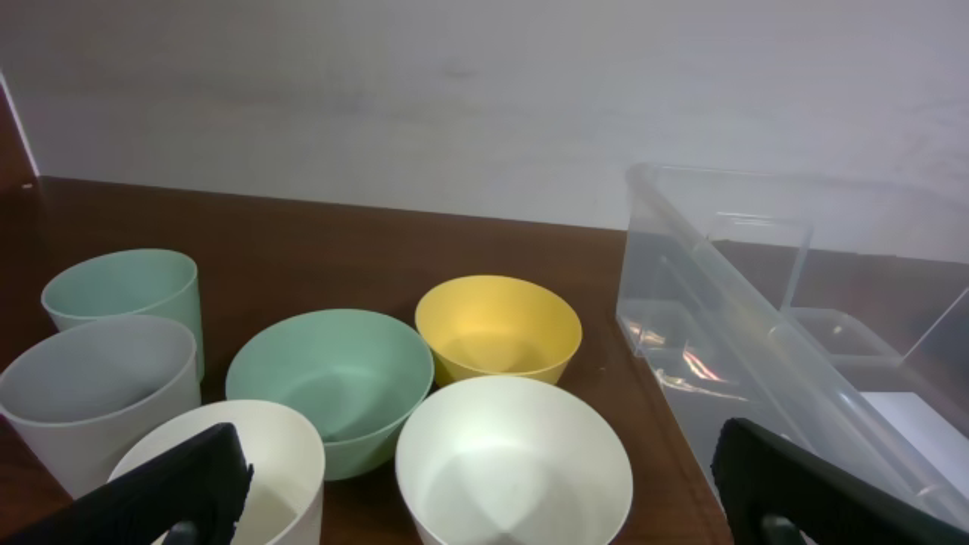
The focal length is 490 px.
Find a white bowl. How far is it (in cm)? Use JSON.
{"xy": [517, 471], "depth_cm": 28.9}
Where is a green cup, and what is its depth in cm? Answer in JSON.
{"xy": [137, 280], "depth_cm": 31.1}
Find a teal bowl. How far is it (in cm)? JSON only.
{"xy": [338, 364], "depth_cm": 34.8}
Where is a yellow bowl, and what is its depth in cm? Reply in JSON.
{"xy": [500, 327], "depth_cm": 40.9}
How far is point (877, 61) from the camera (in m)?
0.529
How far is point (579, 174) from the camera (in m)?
0.597
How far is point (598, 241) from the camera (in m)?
0.593
